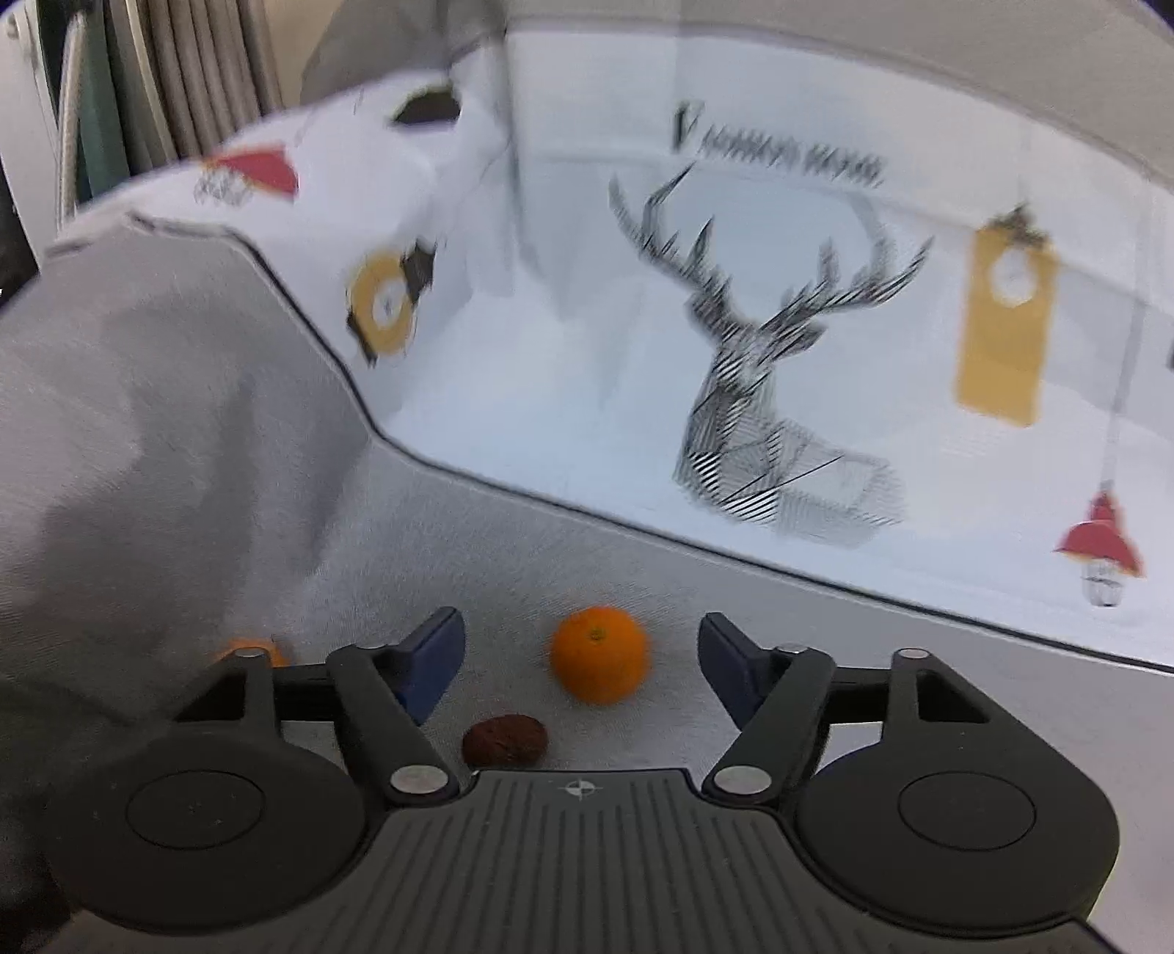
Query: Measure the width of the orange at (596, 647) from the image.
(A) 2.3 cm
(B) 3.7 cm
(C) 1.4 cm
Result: B
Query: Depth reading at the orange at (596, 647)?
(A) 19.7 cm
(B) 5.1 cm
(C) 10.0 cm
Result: A
